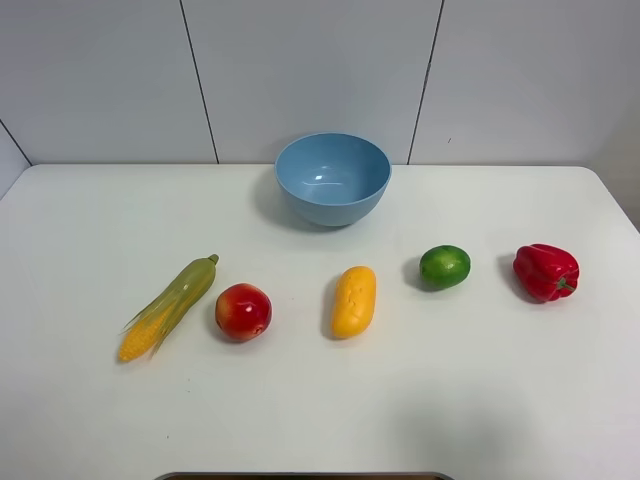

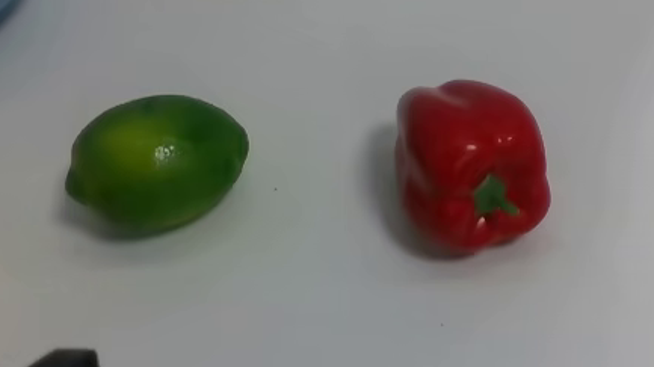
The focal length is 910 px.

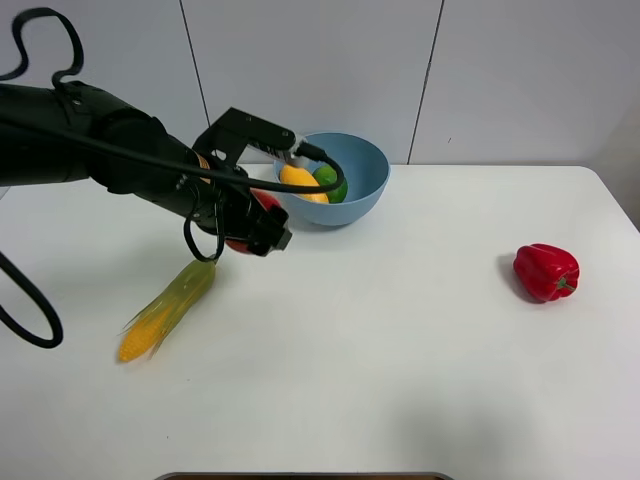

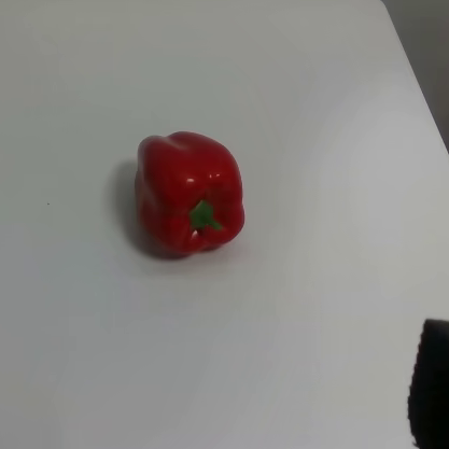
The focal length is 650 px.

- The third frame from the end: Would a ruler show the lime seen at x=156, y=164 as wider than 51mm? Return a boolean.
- true
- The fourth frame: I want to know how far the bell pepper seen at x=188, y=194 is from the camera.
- 412mm
